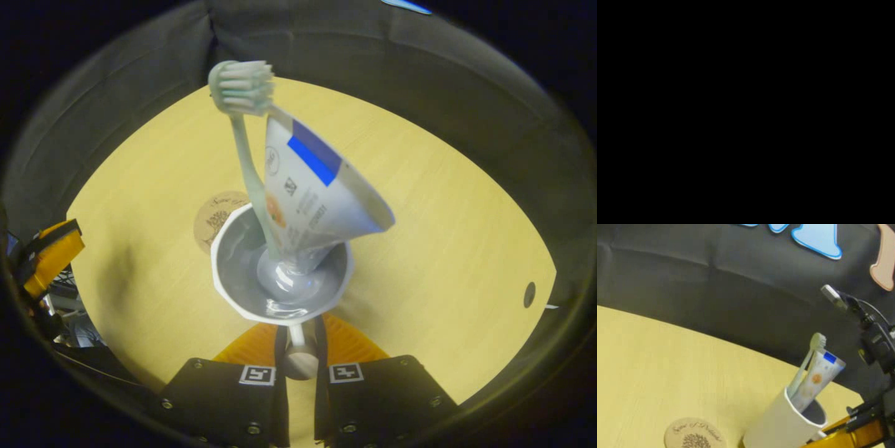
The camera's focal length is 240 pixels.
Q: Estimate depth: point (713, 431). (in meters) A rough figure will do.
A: about 0.35 m
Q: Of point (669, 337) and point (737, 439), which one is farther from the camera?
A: point (669, 337)
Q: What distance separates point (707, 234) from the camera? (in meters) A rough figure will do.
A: about 0.71 m
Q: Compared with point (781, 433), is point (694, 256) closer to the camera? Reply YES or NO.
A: NO
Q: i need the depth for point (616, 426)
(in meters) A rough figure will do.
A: about 0.26 m
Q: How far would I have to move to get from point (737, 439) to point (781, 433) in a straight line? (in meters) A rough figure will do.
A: about 0.10 m
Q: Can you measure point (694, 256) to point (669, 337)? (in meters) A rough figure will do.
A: about 0.33 m
